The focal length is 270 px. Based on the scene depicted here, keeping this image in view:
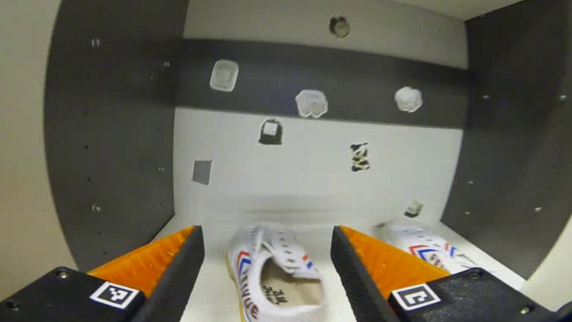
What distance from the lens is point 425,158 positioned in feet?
1.250

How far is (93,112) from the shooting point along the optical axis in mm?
167

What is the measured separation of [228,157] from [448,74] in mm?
379

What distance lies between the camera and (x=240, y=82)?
35.4 centimetres

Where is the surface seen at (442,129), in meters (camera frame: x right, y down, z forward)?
(0.252, -0.046, 0.369)

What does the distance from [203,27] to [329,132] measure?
0.254m

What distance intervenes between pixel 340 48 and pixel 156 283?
1.230 ft

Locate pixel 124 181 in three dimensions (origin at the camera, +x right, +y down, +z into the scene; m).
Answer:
(-0.163, 0.031, 0.236)

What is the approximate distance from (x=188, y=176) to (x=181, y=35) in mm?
240

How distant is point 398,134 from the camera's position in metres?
0.372

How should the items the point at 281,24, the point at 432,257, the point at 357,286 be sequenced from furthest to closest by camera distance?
the point at 281,24 → the point at 432,257 → the point at 357,286

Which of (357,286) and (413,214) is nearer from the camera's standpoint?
(357,286)

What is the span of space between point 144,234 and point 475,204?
477 millimetres

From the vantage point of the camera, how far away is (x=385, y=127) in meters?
0.370

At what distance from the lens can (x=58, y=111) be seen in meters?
0.123

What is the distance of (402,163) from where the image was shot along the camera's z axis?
1.258ft

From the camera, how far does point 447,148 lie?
14.90 inches

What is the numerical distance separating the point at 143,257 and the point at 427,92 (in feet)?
1.359

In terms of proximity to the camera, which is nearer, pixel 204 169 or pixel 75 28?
pixel 75 28

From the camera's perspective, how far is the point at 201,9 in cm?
31.5

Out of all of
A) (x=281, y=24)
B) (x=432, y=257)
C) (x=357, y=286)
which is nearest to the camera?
(x=357, y=286)

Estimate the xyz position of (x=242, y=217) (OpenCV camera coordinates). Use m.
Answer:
(-0.067, 0.105, 0.413)
